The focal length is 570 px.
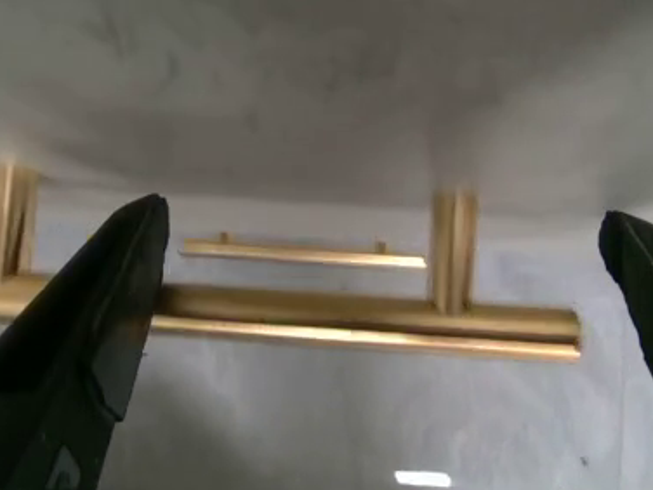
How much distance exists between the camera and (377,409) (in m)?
0.531

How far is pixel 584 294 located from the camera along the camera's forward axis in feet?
1.734

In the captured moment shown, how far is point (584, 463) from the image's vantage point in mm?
518

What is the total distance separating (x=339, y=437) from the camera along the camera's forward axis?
53.0 centimetres

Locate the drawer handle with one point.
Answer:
(315, 315)

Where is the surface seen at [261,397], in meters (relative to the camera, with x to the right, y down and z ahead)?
(-0.061, 0.143, 0.537)

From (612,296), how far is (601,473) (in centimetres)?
16.4

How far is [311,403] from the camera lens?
0.534m

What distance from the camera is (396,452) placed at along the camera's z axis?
0.526 metres

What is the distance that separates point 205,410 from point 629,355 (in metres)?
0.402

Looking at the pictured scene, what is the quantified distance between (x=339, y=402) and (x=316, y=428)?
32 millimetres

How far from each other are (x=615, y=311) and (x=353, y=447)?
0.912 feet

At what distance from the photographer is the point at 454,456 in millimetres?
524

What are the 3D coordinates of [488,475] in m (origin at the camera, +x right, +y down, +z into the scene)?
(0.150, 0.213, 0.520)

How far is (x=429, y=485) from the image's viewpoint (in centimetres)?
52.2
